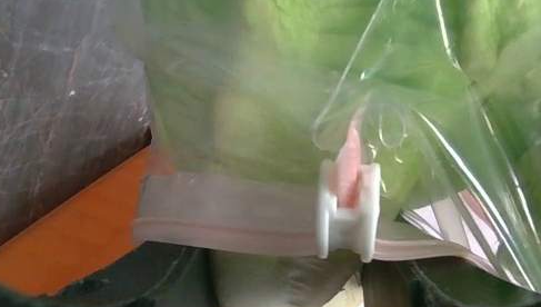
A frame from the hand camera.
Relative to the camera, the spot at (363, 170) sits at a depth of 9.2 cm.
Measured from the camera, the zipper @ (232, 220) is 9.7 cm away.
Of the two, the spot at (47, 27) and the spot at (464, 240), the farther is the spot at (47, 27).
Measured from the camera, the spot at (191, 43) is 9.2 cm away.
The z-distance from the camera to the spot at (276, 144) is 9.2 cm.
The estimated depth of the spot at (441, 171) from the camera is 9.1 cm.
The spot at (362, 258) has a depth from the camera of 9.9 cm.
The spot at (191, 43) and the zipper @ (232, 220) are 3.6 cm apart.
